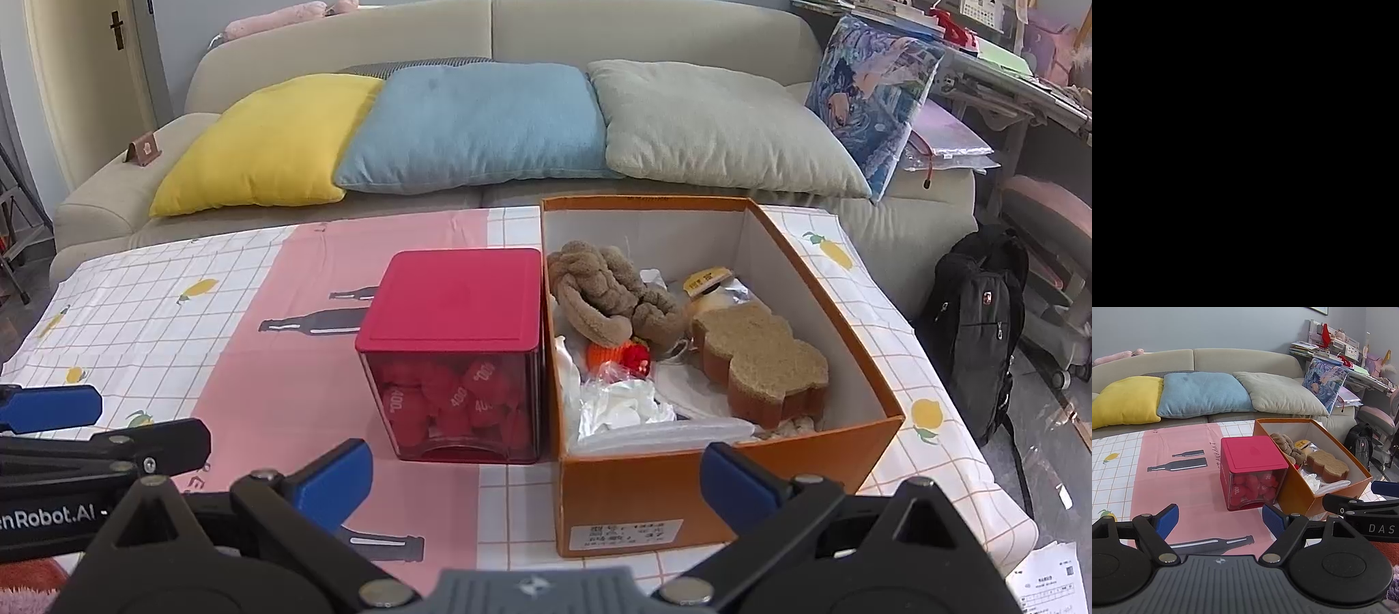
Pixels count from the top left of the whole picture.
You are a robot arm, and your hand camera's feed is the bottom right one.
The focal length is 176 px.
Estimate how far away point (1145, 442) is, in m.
0.586
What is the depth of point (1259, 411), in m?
0.785
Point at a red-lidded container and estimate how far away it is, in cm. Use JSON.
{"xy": [1252, 472], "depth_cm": 31.5}
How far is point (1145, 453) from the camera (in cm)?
53.5
